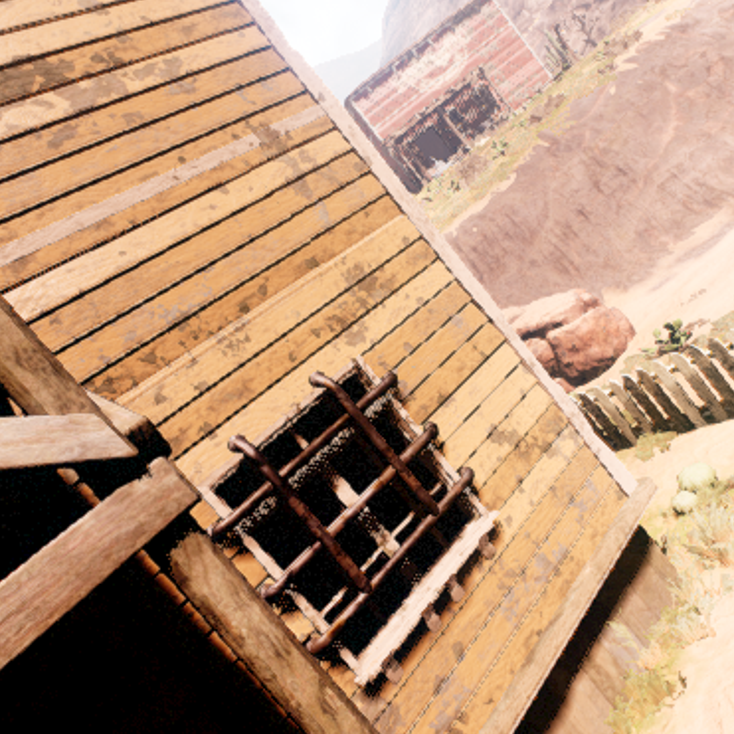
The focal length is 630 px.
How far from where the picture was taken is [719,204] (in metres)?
16.3

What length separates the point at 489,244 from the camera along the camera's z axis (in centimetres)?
1915

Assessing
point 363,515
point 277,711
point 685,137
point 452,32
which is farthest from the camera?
point 452,32

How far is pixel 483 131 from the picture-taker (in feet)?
109

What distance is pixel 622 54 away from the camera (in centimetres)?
2085

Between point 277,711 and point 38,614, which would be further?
point 277,711

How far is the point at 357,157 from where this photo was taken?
16.5 feet

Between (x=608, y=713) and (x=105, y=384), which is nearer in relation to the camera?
(x=105, y=384)

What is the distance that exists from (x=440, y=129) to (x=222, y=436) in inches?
1360

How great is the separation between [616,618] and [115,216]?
460 centimetres

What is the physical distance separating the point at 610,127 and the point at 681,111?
6.49 feet

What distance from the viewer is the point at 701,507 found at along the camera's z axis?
5.98 metres

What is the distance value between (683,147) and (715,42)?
3.74 m

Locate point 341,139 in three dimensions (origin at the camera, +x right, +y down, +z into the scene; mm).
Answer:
(-189, -1781, 5003)

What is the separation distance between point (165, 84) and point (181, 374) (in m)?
2.10

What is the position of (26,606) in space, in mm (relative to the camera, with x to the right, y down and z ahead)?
(-783, 554, 1516)

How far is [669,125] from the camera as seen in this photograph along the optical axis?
17846 millimetres

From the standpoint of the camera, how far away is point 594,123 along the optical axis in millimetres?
19056

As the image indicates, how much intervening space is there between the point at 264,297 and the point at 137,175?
1.10 meters

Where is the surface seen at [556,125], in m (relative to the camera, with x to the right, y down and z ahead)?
(6.19, -7.83, 20.25)

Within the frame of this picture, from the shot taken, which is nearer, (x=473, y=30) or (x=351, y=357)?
(x=351, y=357)

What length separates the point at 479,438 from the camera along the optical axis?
4657mm

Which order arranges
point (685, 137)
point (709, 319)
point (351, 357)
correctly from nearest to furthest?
point (351, 357), point (709, 319), point (685, 137)
